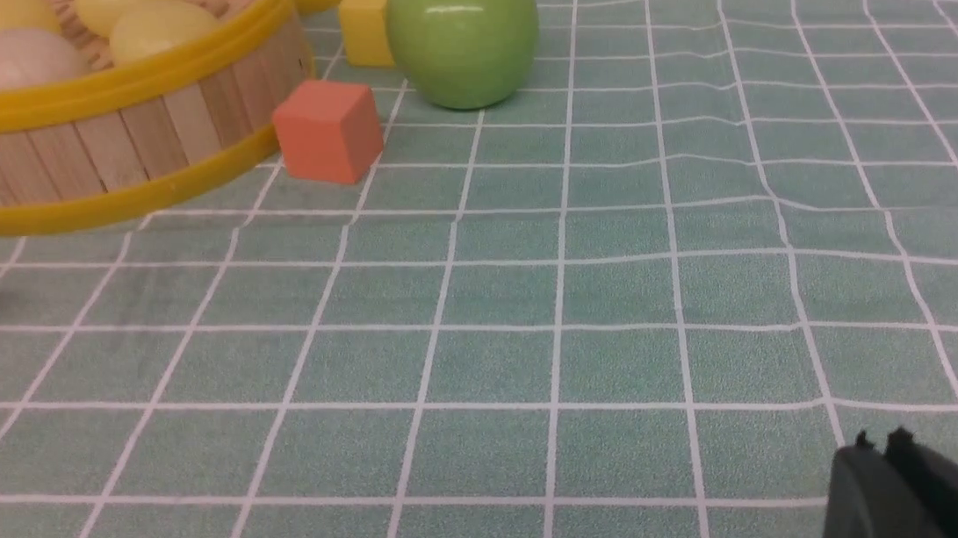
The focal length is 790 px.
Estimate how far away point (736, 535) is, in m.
0.241
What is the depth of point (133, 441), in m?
0.289
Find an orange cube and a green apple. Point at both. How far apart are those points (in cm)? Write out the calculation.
Orange cube: pixel (325, 120), depth ≈ 38.0 cm
Green apple: pixel (462, 25), depth ≈ 41.2 cm
Difference across the image ≈ 8.3 cm
Depth difference = 41.2 - 38.0 = 3.2 cm
Straight-line distance = √(difference across the image² + depth difference²) = √(8.3² + 3.2²) = 8.9 cm
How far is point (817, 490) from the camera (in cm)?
25.0
